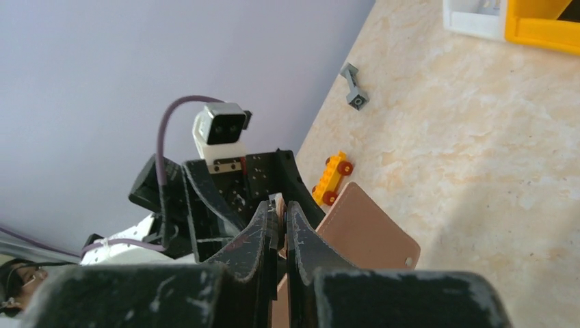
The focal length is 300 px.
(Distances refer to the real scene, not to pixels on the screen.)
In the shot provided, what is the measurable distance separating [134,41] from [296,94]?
0.406m

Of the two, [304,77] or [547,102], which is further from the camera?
[304,77]

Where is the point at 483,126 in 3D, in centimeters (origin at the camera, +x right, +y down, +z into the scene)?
(24.5, -5.0, 37.2)

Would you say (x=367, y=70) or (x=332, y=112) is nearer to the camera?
(x=367, y=70)

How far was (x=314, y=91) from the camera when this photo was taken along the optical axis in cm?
82.9

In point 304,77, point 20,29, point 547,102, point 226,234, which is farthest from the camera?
point 304,77

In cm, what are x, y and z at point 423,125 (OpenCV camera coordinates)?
(20.6, -6.3, 45.7)

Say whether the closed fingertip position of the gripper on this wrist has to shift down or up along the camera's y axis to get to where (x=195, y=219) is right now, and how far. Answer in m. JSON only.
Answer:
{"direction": "down", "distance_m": 0.029}

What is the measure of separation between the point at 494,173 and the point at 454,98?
14.2cm

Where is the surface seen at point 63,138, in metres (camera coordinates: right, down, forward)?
(-0.502, -0.061, 0.649)

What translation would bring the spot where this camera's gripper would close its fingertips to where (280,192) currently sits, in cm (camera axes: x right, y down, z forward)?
(-0.7, 1.0, 19.4)

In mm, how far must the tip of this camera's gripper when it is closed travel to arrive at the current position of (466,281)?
119

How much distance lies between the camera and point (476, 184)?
34.9cm

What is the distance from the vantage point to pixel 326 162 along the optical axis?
0.599 metres

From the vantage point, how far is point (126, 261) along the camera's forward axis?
44.9cm

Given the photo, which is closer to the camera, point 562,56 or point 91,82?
point 562,56

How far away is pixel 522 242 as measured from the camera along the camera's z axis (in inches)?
11.30

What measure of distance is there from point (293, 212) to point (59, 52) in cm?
72.9

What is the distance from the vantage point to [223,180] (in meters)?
0.319

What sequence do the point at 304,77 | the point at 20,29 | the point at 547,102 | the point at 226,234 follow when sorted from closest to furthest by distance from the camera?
1. the point at 226,234
2. the point at 547,102
3. the point at 20,29
4. the point at 304,77

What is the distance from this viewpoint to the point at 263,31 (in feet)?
2.434

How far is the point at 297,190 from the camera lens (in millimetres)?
322

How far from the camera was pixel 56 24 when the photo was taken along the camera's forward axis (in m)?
0.595

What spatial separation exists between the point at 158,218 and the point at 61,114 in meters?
0.412

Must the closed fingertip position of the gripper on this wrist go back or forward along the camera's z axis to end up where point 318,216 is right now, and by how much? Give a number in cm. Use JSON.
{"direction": "forward", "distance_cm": 15.2}

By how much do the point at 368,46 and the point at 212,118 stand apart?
1.773 feet

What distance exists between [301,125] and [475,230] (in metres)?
0.573
